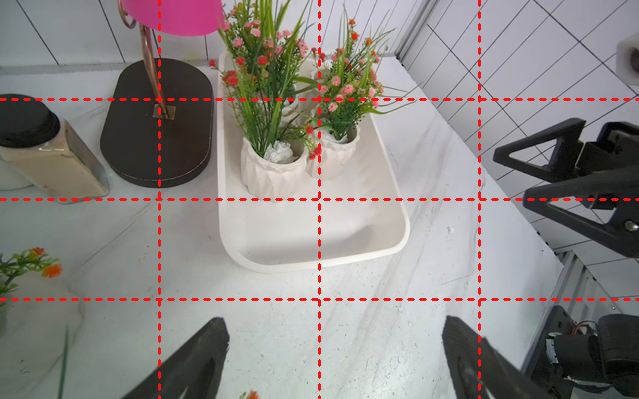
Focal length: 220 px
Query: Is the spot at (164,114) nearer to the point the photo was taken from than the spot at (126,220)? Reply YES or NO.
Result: NO
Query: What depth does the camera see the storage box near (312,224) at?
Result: 0.345 m
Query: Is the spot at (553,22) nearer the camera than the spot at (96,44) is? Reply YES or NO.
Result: NO
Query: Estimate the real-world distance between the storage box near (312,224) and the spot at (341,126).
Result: 0.143 m
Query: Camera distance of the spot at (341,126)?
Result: 0.319 m
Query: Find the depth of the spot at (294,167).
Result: 0.285 m
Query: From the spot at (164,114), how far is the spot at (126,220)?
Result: 0.149 m
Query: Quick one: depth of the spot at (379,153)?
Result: 0.379 m
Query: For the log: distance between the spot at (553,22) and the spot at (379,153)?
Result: 0.480 m
